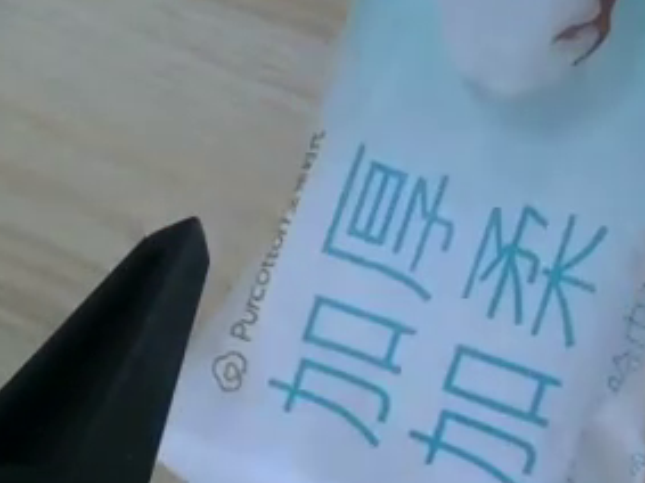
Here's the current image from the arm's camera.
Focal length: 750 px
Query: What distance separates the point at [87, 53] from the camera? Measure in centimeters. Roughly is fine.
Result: 24 centimeters
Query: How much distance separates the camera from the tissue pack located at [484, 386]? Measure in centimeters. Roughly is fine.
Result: 14 centimeters
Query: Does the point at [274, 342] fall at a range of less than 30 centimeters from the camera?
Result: Yep
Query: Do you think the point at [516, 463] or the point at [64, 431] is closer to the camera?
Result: The point at [64, 431]
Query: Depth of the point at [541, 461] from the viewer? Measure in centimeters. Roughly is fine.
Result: 13 centimeters
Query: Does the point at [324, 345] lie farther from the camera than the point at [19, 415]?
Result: Yep
